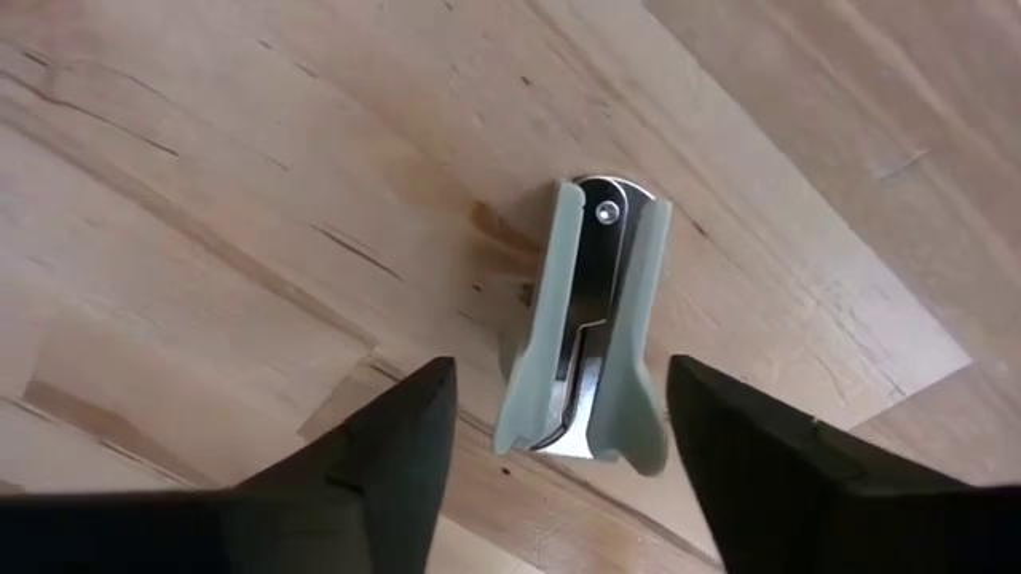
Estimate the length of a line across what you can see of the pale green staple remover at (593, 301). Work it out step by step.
Real size ≈ 5.4 cm
Opposite edges: (579, 458), (605, 175)
Size in the image = √((605 − 579)² + (458 − 175)²) = 284 px
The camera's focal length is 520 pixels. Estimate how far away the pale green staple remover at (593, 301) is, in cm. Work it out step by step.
Depth = focal length × real size ÷ size in the image = 520 × 5.4 ÷ 284 = 9.9 cm
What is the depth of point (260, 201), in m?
0.108
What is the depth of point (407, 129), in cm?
9.8
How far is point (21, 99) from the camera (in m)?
0.101
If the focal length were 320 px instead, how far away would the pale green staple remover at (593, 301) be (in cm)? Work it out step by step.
Depth = focal length × real size ÷ size in the image = 320 × 5.4 ÷ 284 = 6.1 cm
